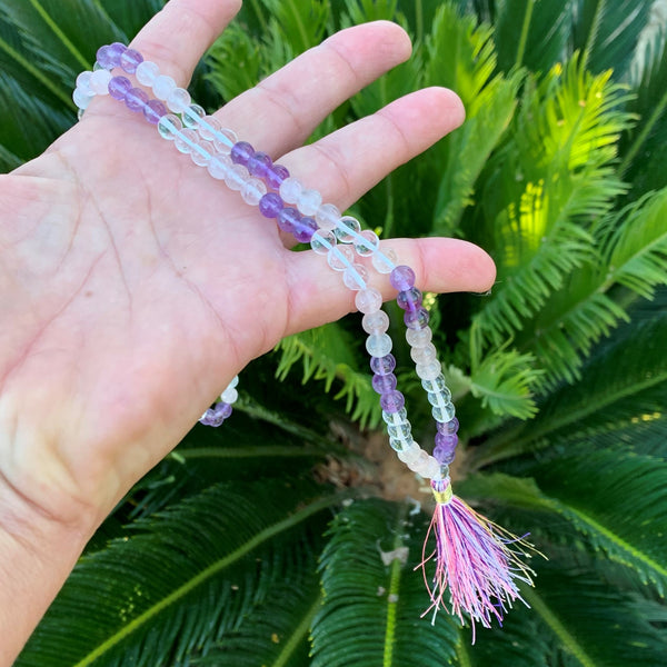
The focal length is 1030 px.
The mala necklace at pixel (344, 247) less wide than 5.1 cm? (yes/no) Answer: no
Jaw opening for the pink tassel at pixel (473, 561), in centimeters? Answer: roughly 3.4 cm
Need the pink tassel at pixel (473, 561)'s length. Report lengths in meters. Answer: roughly 0.049 m
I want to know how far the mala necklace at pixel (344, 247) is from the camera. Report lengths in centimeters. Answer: roughly 33.0 cm
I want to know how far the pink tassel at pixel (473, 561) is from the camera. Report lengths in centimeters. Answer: roughly 32.7 cm
